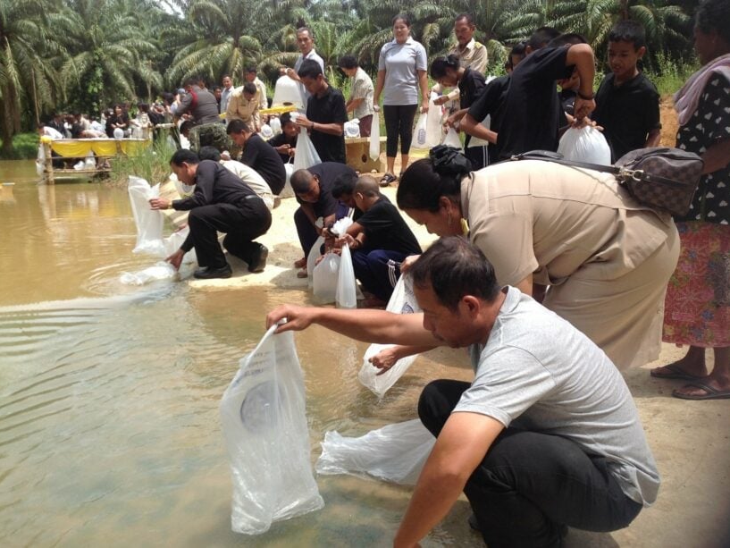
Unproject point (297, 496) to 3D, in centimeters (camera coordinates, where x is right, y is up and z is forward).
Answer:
(-22, -73, 215)

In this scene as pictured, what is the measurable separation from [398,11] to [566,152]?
28038 mm

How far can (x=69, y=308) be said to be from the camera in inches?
189

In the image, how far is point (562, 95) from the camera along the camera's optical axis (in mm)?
4886

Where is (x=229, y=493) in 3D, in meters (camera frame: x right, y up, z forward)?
(-0.49, -0.79, 2.34)

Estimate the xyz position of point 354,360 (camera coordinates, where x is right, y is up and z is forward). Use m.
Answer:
(-0.06, -0.49, 3.71)

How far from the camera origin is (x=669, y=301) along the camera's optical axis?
2.98 meters

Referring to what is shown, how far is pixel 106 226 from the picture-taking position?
8385 millimetres

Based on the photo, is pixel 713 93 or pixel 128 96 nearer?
pixel 713 93

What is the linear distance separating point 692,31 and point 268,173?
471 centimetres

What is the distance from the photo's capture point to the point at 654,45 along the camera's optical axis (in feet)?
66.7

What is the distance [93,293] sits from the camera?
5173 mm

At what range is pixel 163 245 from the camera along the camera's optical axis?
6.00 metres

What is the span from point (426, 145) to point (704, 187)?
3.97m

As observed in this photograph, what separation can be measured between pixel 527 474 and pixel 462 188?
958 millimetres

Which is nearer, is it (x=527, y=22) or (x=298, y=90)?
(x=298, y=90)

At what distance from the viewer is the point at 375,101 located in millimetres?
7262

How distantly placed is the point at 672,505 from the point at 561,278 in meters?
0.83

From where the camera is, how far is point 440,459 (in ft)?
4.79

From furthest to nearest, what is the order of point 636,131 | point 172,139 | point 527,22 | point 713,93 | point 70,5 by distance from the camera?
point 70,5
point 527,22
point 172,139
point 636,131
point 713,93

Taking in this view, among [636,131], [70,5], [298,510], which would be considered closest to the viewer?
[298,510]

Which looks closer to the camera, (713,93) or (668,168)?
(668,168)

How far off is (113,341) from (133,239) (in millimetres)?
3721
